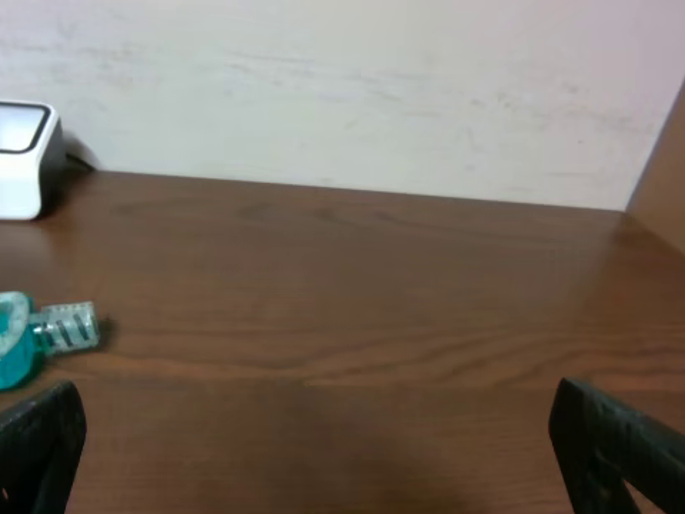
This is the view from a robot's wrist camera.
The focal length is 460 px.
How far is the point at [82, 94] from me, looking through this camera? 50.5 cm
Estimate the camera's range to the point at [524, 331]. 40.0 cm
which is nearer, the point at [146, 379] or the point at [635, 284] The point at [146, 379]
